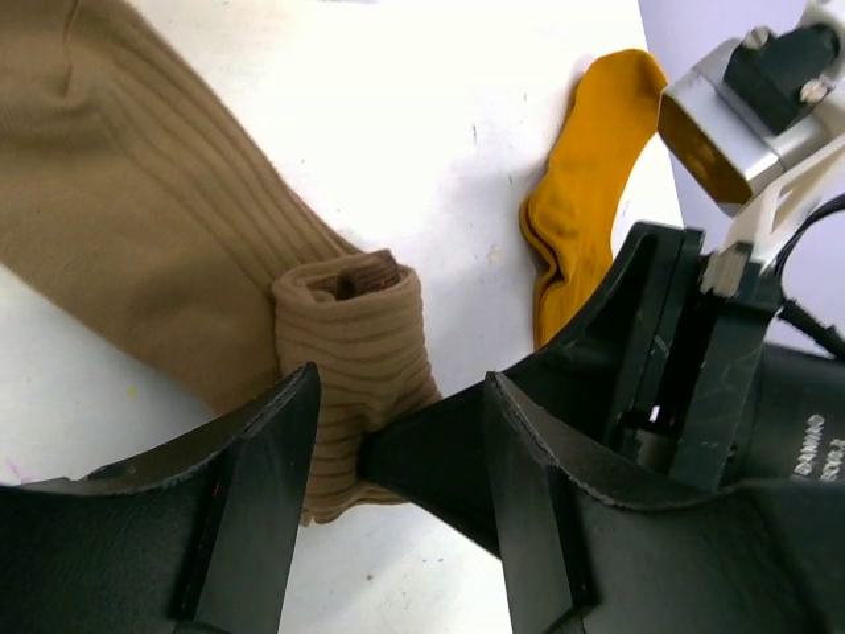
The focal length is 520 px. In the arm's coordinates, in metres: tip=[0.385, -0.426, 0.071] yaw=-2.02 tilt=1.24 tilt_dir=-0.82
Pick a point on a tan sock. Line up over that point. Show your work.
Tan sock: pixel (148, 217)
Going straight down, the gripper lands at: (346, 385)
Gap right in the image ≈ -0.059 m
Gap up in the image ≈ 0.046 m
Image right, in the arm's axes = (cos(yaw), sin(yaw)) = (cos(-2.02), sin(-2.02)) = (-0.434, -0.901)
Image up, in the arm's axes = (-sin(yaw), cos(yaw)) = (0.901, -0.434)
Move = gap right × image right + gap up × image up = -0.059 × (-0.434, -0.901) + 0.046 × (0.901, -0.434) = (0.067, 0.033) m
Goal = tip + move = (0.385, -0.426) + (0.067, 0.033) = (0.452, -0.393) m
Length of the move = √(0.067² + 0.033²) = 0.075 m
Lined up before the move (within 0.02 m)? 0.075 ≥ 0.02, so no
